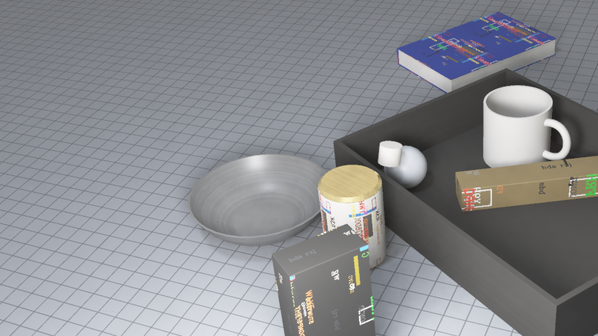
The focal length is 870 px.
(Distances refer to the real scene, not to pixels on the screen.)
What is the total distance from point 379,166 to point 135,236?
34.4 cm

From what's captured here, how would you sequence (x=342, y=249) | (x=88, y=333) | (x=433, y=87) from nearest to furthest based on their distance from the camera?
(x=342, y=249), (x=88, y=333), (x=433, y=87)

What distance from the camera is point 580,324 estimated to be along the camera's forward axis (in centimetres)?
89.0

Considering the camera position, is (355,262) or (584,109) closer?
(355,262)

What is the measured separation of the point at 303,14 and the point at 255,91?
0.307 m

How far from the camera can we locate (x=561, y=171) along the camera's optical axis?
1.100 m

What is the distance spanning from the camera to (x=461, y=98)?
1231mm

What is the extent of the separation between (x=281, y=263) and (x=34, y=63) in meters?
1.016

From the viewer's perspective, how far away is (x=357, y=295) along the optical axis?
81.9 centimetres

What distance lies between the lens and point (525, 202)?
43.51 inches

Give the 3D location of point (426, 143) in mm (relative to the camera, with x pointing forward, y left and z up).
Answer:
(1233, -179, 35)

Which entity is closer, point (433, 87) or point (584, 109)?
point (584, 109)

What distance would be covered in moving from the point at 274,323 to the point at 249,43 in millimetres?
746

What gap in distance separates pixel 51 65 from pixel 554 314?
109.2cm

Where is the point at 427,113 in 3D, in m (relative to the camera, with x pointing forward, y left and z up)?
(1.208, -0.178, 0.076)

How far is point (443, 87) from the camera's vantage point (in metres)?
1.375

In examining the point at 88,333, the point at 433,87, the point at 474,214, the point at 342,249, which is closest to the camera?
the point at 342,249

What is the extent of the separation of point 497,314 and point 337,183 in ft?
0.754

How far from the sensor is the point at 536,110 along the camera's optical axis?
1192 millimetres

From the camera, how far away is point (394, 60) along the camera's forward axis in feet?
4.873

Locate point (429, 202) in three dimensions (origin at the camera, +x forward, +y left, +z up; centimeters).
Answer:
(113.5, -16.9, -4.5)

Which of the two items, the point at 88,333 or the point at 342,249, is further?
the point at 88,333

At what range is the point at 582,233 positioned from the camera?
105.0 centimetres
